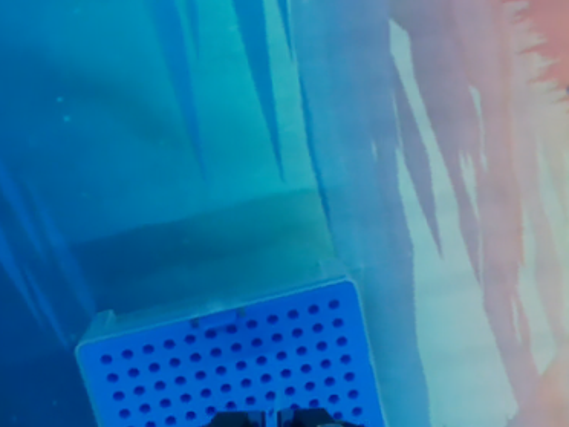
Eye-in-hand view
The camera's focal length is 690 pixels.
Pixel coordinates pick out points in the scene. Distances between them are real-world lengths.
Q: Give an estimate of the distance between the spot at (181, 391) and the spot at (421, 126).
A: 159 mm
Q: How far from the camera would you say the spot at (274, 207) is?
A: 316 mm
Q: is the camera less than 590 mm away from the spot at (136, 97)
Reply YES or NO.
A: YES
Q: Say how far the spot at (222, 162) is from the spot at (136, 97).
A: 46 mm
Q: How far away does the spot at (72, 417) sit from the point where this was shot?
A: 333 mm
